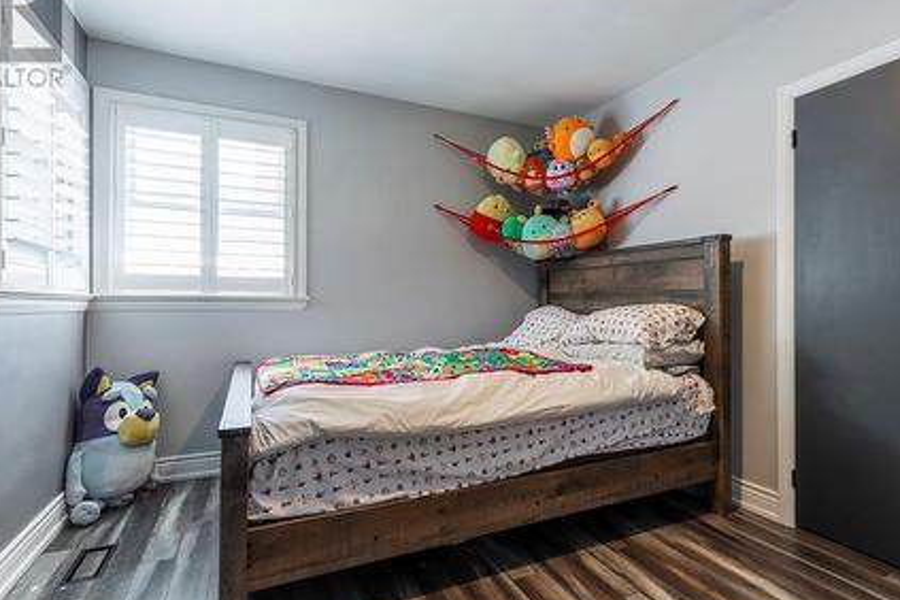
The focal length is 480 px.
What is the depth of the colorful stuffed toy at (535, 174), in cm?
325.6
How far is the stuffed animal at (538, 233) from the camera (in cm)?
324.4
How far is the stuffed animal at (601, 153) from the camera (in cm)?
308.0
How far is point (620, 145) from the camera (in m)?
3.06
